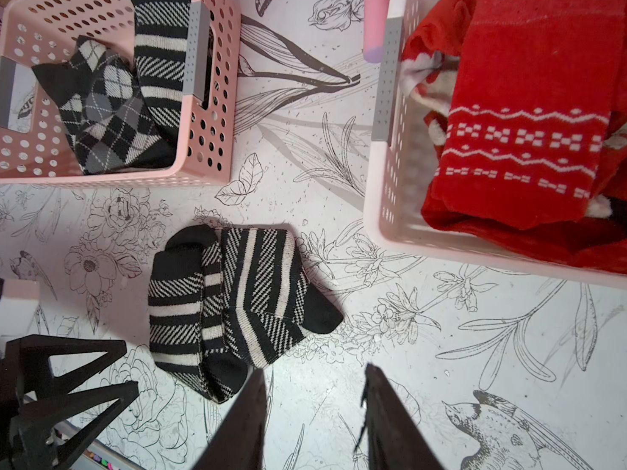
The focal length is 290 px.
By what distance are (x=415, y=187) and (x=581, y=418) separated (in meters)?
0.198

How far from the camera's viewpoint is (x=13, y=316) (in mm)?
200

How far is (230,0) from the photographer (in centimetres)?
29.8

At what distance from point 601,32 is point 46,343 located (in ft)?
1.467

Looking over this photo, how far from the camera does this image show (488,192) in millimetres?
176

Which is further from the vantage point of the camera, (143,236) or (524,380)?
(143,236)

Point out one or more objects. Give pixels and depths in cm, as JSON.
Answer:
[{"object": "red basket", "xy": [378, 219], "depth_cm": 18.1}, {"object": "red socks", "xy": [532, 106], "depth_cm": 16.2}]

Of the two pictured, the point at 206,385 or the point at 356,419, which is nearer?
the point at 356,419

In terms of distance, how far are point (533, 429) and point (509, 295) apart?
0.093 m

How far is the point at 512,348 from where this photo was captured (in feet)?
0.743

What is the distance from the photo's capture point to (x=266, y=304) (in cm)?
27.2

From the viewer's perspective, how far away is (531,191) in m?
0.167

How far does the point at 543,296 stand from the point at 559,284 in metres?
0.014

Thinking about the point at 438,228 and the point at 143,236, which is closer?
the point at 438,228

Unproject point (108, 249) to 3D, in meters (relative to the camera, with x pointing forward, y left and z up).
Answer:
(0.371, 0.265, -0.017)

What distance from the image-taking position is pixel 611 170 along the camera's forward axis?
160 millimetres

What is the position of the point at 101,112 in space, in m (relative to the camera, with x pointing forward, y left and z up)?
(0.327, 0.247, 0.133)

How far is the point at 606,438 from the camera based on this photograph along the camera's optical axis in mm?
207
